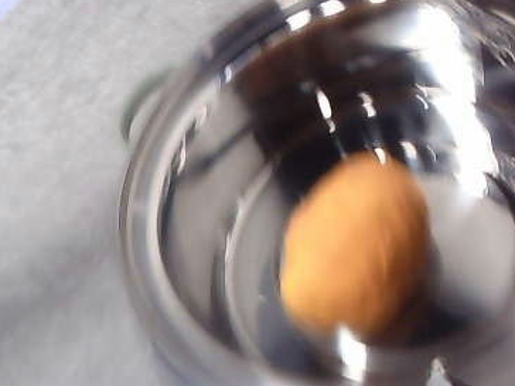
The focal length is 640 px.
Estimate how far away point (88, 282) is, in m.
0.486
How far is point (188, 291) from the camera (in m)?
0.320
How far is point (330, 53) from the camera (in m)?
0.341
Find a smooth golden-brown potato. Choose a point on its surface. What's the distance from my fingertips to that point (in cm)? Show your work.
Where the fingertips would meet: pixel (201, 384), depth: about 13.4 cm
Smooth golden-brown potato: pixel (355, 252), depth: about 28.5 cm
Ahead = object depth - fingertip depth = 28.5 - 13.4 = 15.1 cm
Right of the fingertips: about 6.9 cm
Down from the fingertips: about -3.0 cm
Total distance = sqrt(ahead^2 + right^2 + down^2) = sqrt(15.1^2 + 6.9^2 + (-3.0)^2) = 16.9 cm
